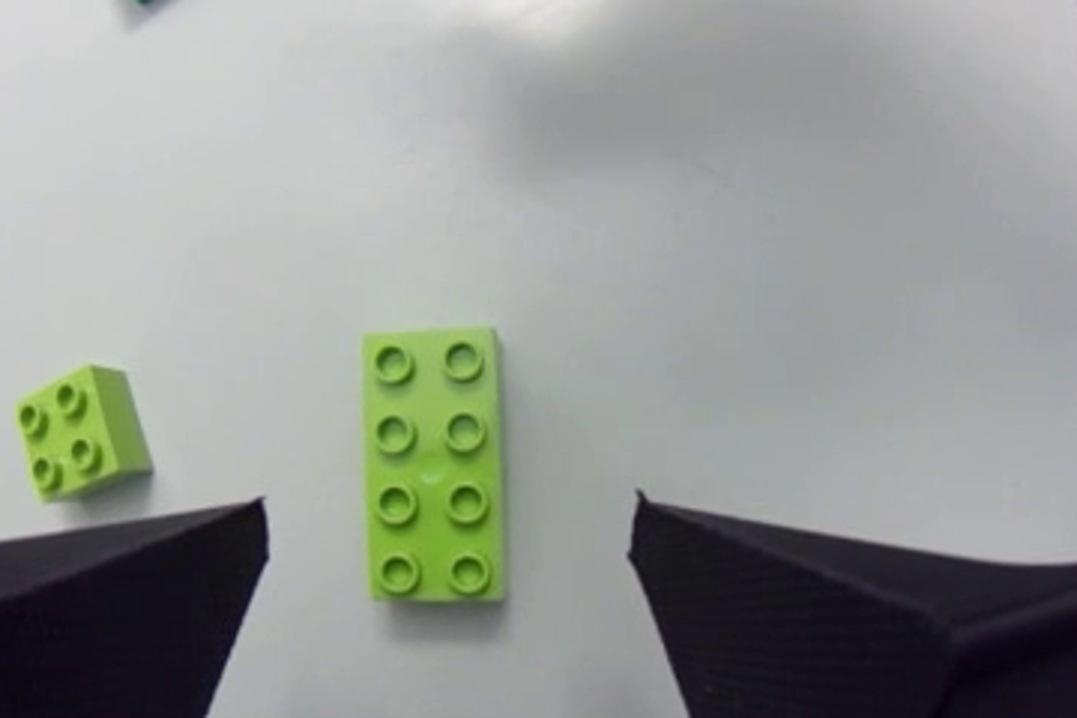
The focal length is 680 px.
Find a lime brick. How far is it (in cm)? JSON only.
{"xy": [432, 372], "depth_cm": 15.6}
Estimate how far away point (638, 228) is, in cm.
17.3
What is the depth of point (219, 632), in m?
0.10
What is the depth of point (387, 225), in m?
0.18
